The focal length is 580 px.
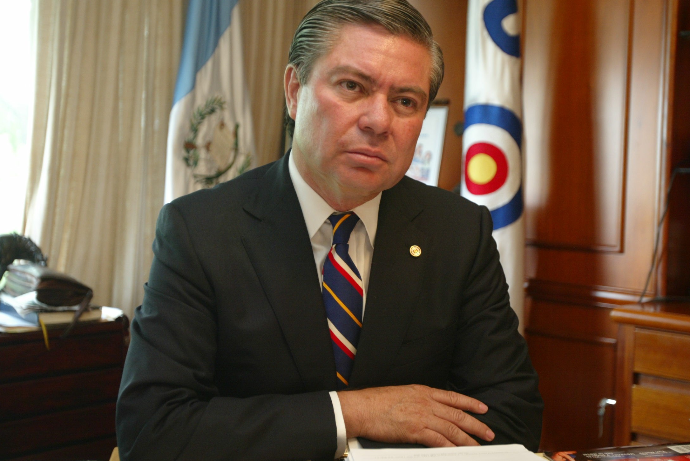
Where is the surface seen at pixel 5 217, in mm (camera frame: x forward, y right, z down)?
(2683, -1557, -59)

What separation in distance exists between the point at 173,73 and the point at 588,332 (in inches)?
94.7

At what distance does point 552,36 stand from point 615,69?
1.18ft

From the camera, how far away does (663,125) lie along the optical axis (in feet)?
7.90

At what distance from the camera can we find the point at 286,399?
1.09 m

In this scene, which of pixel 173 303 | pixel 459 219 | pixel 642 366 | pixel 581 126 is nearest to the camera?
pixel 173 303

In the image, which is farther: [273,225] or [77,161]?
[77,161]

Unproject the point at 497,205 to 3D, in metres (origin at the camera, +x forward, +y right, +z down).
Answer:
(2.62, 0.69, -0.11)

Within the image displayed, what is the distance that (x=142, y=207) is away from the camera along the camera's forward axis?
297cm

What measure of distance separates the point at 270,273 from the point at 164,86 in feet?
6.64

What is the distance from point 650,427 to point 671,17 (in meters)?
1.63

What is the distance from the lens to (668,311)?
214cm

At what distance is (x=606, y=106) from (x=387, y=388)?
6.55 feet

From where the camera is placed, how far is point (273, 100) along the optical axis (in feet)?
11.3

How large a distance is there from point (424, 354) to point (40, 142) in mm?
2107

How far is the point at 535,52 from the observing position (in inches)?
111

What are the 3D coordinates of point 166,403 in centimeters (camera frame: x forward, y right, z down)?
(107, -32, 31)

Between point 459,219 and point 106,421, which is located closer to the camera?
point 459,219

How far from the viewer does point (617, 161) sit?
2561 mm

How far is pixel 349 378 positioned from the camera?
127 cm

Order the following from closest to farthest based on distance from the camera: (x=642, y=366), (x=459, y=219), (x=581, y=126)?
(x=459, y=219) < (x=642, y=366) < (x=581, y=126)

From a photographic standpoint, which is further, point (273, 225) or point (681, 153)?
point (681, 153)

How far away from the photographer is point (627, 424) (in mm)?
2174
